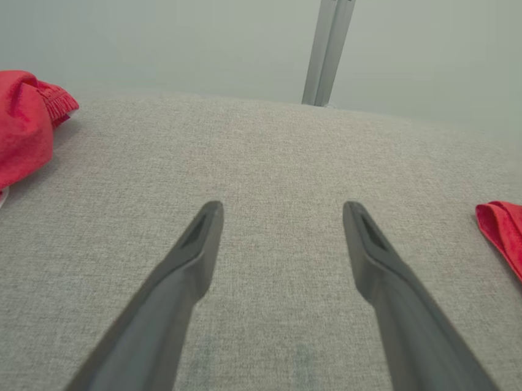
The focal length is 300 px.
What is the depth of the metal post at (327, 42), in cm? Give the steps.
True span ≈ 7.0 cm
Endpoints: (313, 39), (343, 46)
Span in the image = √((343 - 313)² + (46 - 39)²) = 31 px
Distance = focal length · true span / span in the image = 300 · 7.0 / 31 = 67.7 cm
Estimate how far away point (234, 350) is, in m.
0.147
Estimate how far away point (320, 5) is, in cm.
59.9
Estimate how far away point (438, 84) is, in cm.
72.9
